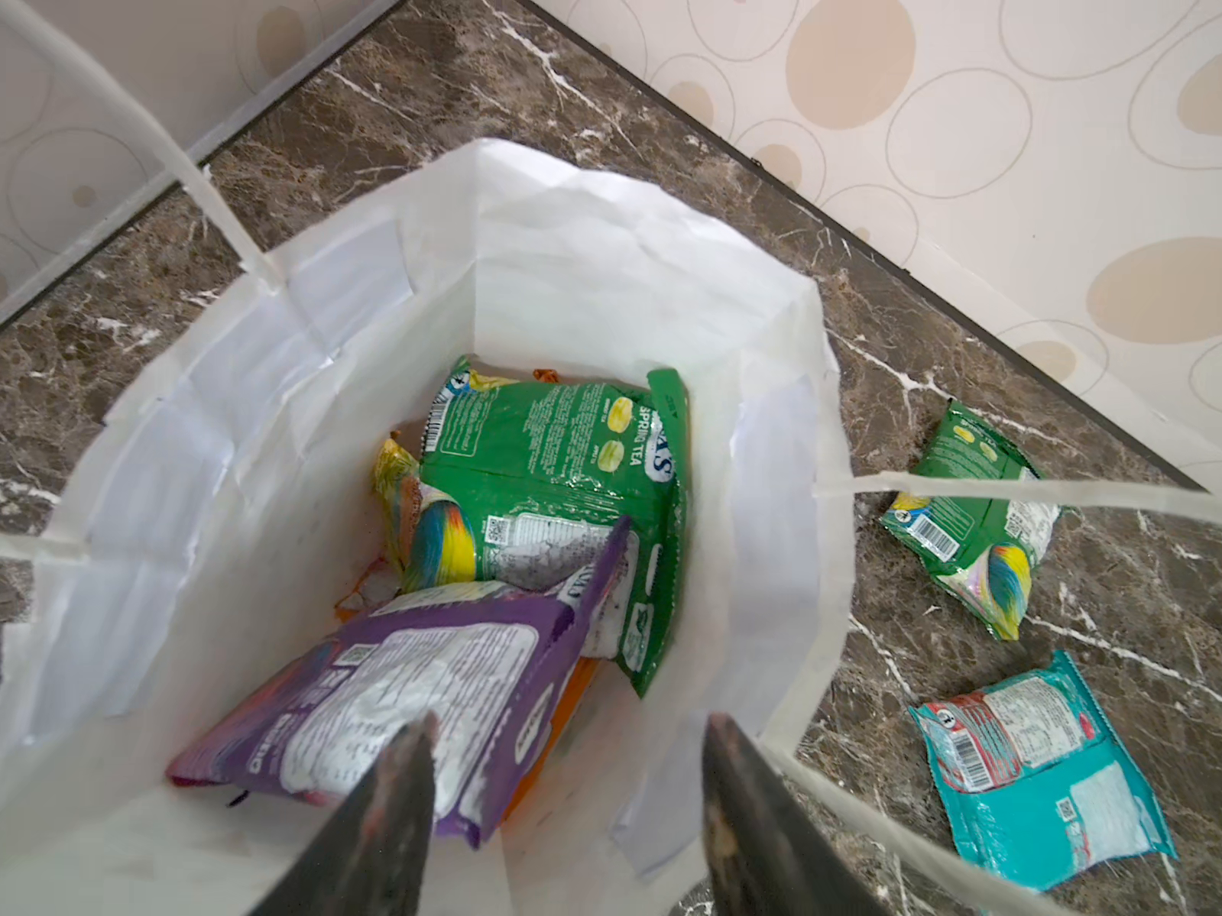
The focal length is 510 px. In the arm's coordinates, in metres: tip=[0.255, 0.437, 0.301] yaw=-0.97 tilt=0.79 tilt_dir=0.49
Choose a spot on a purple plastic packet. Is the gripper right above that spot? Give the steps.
Purple plastic packet: at (469, 650)
Where the gripper would land: (538, 702)
Offset right in the image ≈ -0.021 m
Offset up in the image ≈ 0.013 m
Image right, in the arm's axes = (cos(yaw), sin(yaw)) = (cos(-0.97), sin(-0.97)) = (0.565, -0.825)
Image up, in the arm's axes = (-sin(yaw), cos(yaw)) = (0.825, 0.565)
Move = offset right × image right + offset up × image up = -0.021 × (0.565, -0.825) + 0.013 × (0.825, 0.565) = (-0.001, 0.025) m
New position = tip + move = (0.255, 0.437) + (-0.001, 0.025) = (0.254, 0.462) m
Distance to move = √((-0.001)² + 0.025²) = 0.025 m
Lined up (within 0.02 m)? 0.025 ≥ 0.02, so no
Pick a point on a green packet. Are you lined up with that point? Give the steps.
Green packet: at (550, 459)
Where the gripper would land: (538, 702)
Offset right in the image ≈ 0.009 m
Offset up in the image ≈ 0.091 m
Image right, in the arm's axes = (cos(yaw), sin(yaw)) = (cos(-0.97), sin(-0.97)) = (0.565, -0.825)
Image up, in the arm's axes = (-sin(yaw), cos(yaw)) = (0.825, 0.565)
Move = offset right × image right + offset up × image up = 0.009 × (0.565, -0.825) + 0.091 × (0.825, 0.565) = (0.080, 0.044) m
New position = tip + move = (0.255, 0.437) + (0.080, 0.044) = (0.335, 0.481) m
Distance to move = √(0.080² + 0.044²) = 0.091 m
Lined up (within 0.02 m)? 0.091 ≥ 0.02, so no
